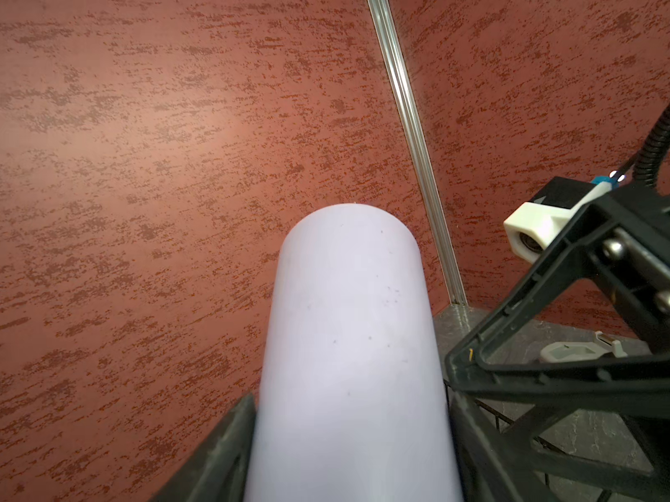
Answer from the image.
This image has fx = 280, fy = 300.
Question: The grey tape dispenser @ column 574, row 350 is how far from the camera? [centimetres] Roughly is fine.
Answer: Looks like 43 cm.

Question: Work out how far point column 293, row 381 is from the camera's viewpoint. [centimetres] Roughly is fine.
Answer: Around 9 cm.

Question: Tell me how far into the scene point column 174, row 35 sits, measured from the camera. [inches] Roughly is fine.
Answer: Approximately 19 in.

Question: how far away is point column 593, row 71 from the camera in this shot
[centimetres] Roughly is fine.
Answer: Roughly 43 cm from the viewpoint.

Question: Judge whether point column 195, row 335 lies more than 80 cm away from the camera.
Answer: No.

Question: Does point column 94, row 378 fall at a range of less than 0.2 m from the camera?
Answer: No.

